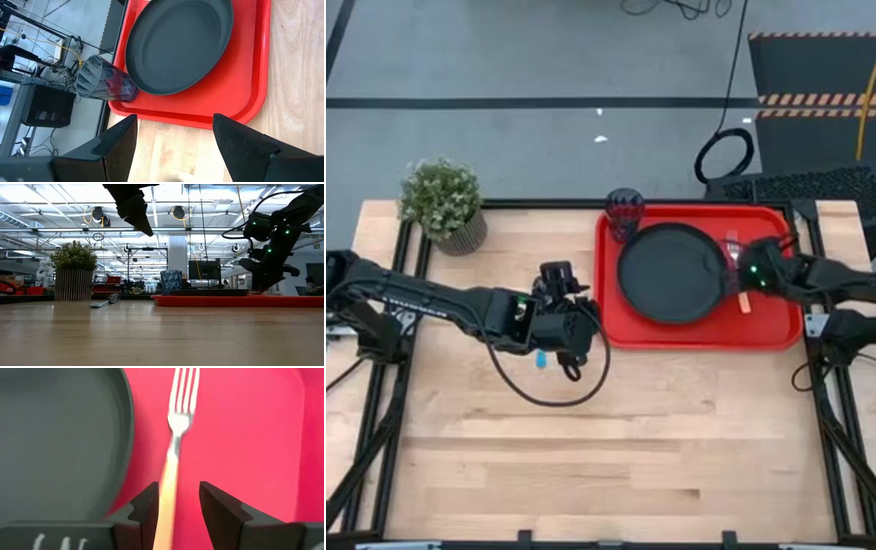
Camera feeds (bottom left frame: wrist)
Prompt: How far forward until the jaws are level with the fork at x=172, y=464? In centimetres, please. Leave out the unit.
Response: 3.3

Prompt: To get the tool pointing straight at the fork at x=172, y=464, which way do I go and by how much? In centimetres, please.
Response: 0.2 to the left, 0.3 up

